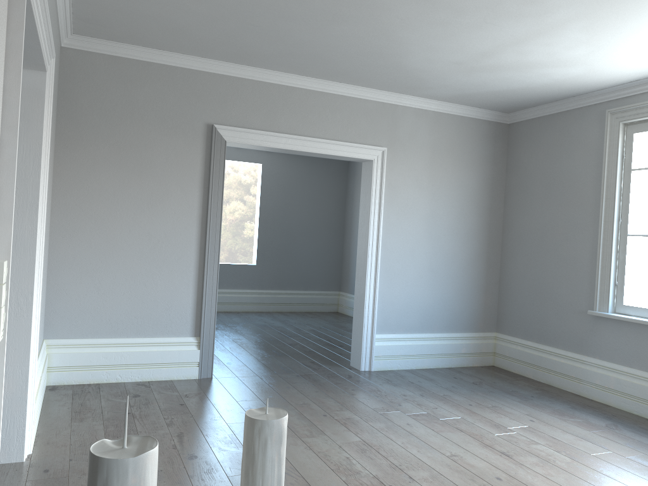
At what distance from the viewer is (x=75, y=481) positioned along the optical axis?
2.78 metres

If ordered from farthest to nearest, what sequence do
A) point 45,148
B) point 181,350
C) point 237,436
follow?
point 181,350, point 237,436, point 45,148

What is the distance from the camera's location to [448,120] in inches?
230

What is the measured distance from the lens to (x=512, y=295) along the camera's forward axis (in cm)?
597

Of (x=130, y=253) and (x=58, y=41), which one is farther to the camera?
(x=130, y=253)

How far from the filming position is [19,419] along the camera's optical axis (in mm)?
2961

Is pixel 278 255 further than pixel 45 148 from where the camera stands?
Yes

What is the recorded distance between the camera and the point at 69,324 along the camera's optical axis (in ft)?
14.6

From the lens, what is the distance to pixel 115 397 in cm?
417

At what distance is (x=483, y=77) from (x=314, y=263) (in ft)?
17.7

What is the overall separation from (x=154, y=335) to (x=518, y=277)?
369cm

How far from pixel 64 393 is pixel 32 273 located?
63.9 inches

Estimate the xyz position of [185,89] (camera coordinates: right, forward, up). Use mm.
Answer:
(-1176, 4773, 1274)

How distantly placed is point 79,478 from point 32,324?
2.71 feet

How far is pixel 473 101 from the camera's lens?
564 centimetres

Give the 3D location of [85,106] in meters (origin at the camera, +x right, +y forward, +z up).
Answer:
(-1.90, 4.47, 1.06)

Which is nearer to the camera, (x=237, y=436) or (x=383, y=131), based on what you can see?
(x=237, y=436)

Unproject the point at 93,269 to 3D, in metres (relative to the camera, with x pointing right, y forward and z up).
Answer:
(-1.85, 4.52, -0.24)

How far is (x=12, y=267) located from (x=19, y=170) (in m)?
0.51

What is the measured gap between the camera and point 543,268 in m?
5.59

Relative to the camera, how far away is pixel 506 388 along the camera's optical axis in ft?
16.8

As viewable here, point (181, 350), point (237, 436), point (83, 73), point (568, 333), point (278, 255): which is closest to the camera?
point (237, 436)

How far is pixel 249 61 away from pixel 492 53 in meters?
1.98
